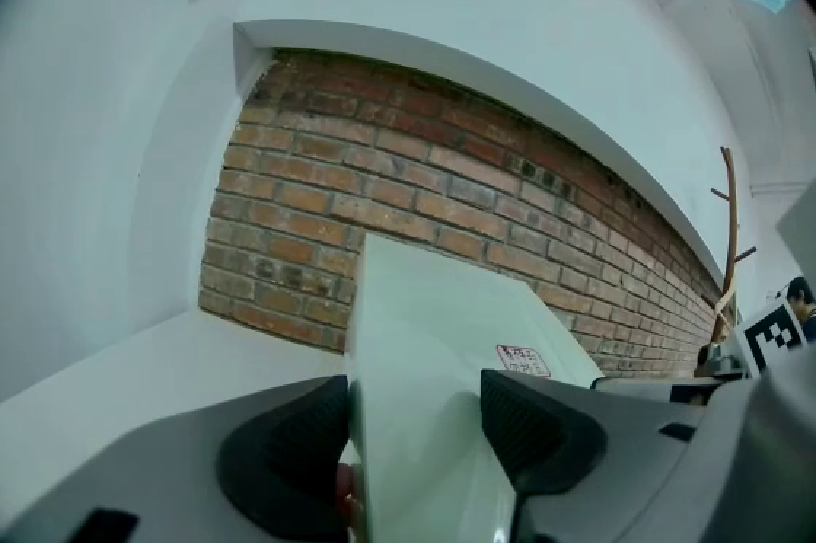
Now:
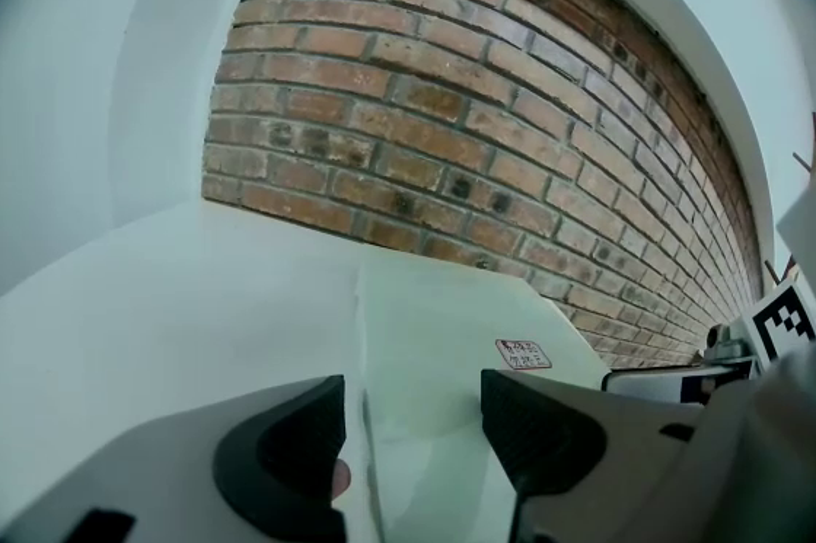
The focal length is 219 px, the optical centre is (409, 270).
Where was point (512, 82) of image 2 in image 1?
[435, 222]
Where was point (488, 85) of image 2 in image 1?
[417, 228]
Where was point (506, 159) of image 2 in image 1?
hidden
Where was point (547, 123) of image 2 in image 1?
[465, 248]
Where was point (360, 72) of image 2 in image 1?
[323, 224]
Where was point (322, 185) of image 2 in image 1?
[298, 308]
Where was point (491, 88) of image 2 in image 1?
[419, 230]
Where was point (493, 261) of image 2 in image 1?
hidden
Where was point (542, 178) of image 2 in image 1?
hidden
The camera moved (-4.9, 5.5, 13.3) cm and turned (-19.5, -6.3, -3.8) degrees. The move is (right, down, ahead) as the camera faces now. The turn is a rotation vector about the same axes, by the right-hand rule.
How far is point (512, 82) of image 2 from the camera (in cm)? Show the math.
In image 1: (435, 222)
Lens distortion: too large to triangulate
Depth by eye ≈ 27.1 cm
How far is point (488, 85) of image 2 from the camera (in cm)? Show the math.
In image 1: (417, 228)
Lens distortion: too large to triangulate
Depth by eye ≈ 27.6 cm
